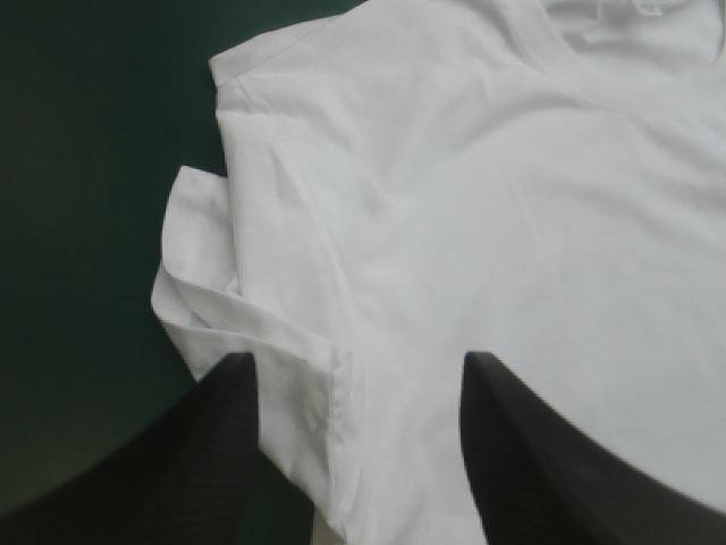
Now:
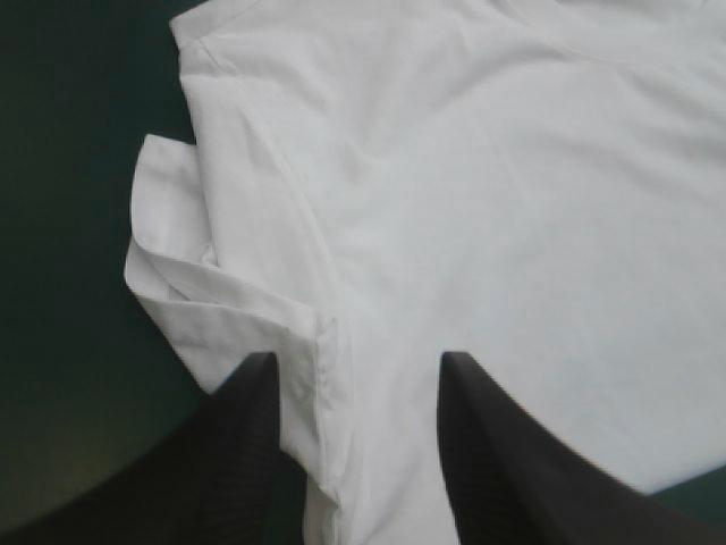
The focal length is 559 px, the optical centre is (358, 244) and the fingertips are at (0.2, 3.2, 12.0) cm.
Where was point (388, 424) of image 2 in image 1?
[396, 461]
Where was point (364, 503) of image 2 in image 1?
[370, 540]
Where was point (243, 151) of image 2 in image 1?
[271, 186]
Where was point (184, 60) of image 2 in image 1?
[221, 97]
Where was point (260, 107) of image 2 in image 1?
[289, 144]
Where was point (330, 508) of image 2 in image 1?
[337, 543]
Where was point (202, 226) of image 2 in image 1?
[227, 255]
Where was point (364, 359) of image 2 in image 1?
[376, 394]
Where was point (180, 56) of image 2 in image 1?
[218, 93]
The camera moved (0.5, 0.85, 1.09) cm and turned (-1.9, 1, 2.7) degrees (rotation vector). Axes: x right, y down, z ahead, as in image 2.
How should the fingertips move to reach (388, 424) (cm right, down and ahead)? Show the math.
Match in image 1: (396, 461)
Lens distortion: small, but there's too little parallax to triangulate reliably
Depth by eye ≈ 26.5 cm
Right of the camera = (x - centre x) * depth / focal length = (388 - 358) * 26.5 / 559 = 1.4 cm
Down from the camera = (y - centre y) * depth / focal length = (424 - 244) * 26.5 / 559 = 8.5 cm
Offset = (right, down, depth) - fingertips = (1.4, 8.5, 26.5) - (0.2, 3.2, 12.0) = (1.2, 5.3, 14.5) cm
Between the fingers? no
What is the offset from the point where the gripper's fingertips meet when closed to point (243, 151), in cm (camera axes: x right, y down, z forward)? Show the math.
Match in image 1: (271, 186)
Lens distortion: small
With the camera's turn undone = (271, 186) rotated by (1.9, -1, -2.7) degrees = (258, 171)
Shift in y = 171 - 151 = 20 px
Pixels from centre = 171 - 244 = -73 px
Depth = (focal length * move down - pixels from centre * move ahead) / shift = (559 * 0.85 - (-73) * 1.09) / 20 = (475.15 - (-79.57)) / 20 = 554.72 / 20 = 27.7 cm
Right of the camera = (x - centre x) * depth / focal length = (243 - 358) * 27.7 / 559 = -5.7 cm
Down from the camera = (y - centre y) * depth / focal length = (151 - 244) * 27.7 / 559 = -4.6 cm
Offset = (right, down, depth) - fingertips = (-5.7, -4.6, 27.7) - (0.2, 3.2, 12.0) = (-5.9, -7.8, 15.7) cm
Between the fingers? no
